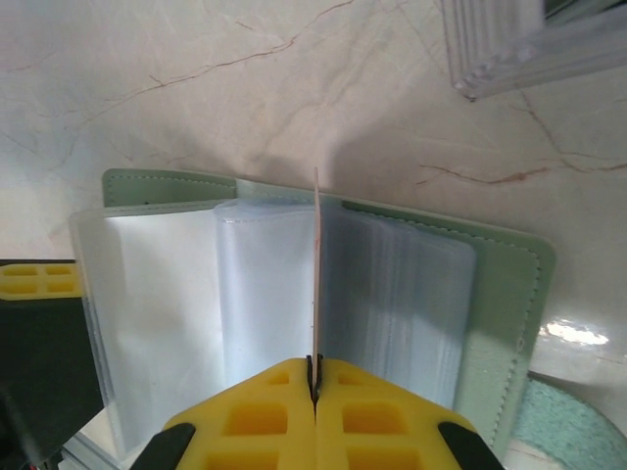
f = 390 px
1. Report the depth value at the spot at pixel [82, 415].
Roughly 0.131m from the viewpoint.
2. How far does the camera sit from the spot at pixel [525, 351]?
Its depth is about 0.104m.
3. Estimate the true distance between the spot at pixel [525, 351] and the spot at pixel [211, 365].
Around 0.106m.
4. How far is the spot at pixel [243, 205] from me, looking through this camera?
It's roughly 0.131m from the lens.
5. How much distance separates the camera from the spot at pixel [211, 365]?
Somewhere near 0.146m.
6. Depth to the spot at pixel [525, 417], please.
0.110m, roughly.
